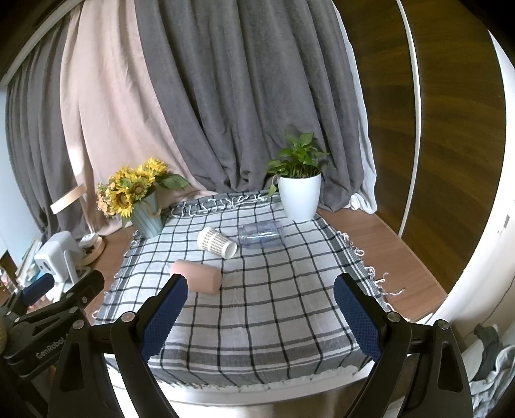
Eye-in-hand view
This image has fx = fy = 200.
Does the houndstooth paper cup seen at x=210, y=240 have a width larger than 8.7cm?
No

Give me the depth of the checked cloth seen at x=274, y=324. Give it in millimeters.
346mm

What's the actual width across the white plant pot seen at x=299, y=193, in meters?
0.12m

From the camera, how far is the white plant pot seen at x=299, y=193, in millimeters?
576mm

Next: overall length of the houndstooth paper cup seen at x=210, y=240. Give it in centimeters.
11cm

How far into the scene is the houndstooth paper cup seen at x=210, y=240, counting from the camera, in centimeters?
52cm

